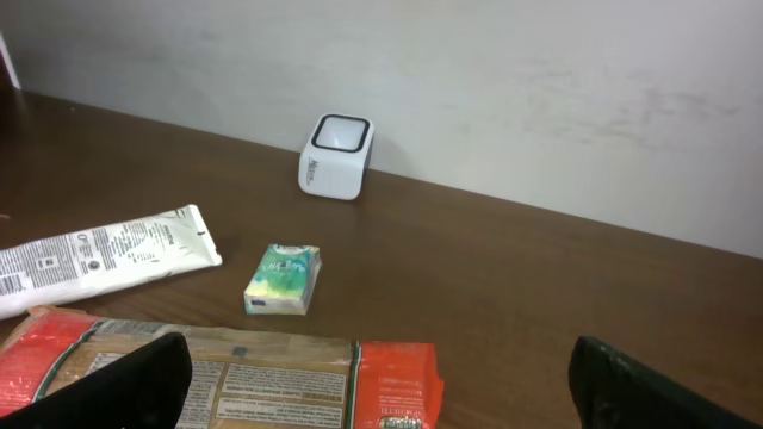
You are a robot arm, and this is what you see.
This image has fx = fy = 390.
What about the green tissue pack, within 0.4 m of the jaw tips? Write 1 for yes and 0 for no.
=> 1
